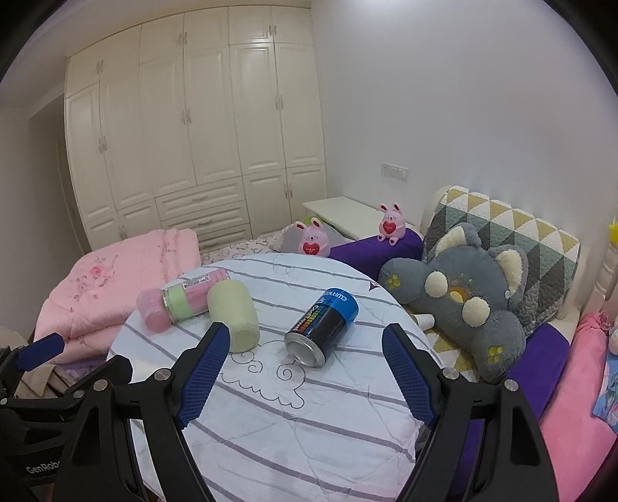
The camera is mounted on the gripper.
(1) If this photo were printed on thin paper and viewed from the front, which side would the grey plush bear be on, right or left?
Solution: right
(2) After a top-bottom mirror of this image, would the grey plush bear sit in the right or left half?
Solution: right
